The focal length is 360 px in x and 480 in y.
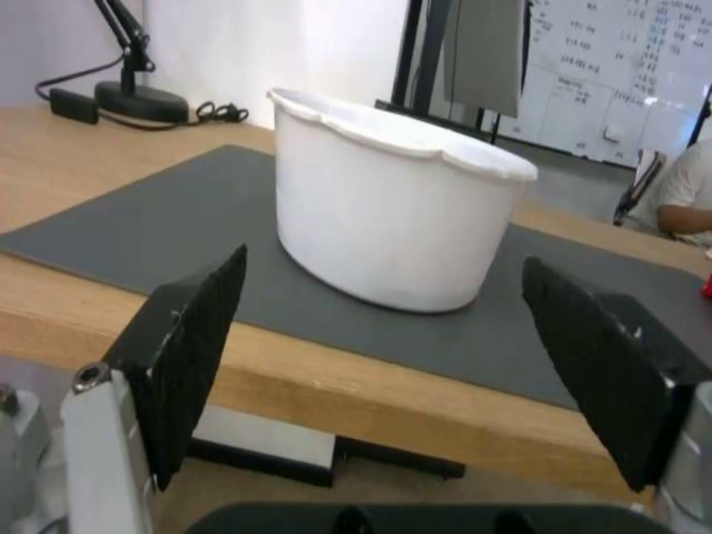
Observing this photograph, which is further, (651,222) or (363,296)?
(651,222)

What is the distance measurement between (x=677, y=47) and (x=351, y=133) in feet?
11.444

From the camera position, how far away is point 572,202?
10.125 ft

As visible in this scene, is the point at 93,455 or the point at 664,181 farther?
the point at 664,181

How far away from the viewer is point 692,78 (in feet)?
8.607

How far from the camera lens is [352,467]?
1.359 metres

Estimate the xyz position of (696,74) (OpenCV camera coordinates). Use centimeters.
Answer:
(250.2, -107.2, 261.3)

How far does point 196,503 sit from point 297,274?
1.039 meters

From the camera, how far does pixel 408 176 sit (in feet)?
0.733

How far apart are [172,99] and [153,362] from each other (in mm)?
680

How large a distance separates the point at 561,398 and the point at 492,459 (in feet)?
0.202

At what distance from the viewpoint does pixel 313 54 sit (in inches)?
30.01

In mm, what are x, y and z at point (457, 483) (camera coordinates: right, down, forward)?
(409, 641, 1429)

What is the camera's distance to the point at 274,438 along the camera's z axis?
1.184m

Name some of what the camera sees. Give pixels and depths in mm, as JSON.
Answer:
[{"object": "bowl", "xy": [397, 222], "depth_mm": 238}]

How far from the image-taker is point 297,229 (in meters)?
0.270

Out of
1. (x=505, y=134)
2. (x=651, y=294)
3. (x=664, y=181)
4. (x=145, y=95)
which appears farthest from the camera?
(x=505, y=134)

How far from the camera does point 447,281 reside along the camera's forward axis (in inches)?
10.60
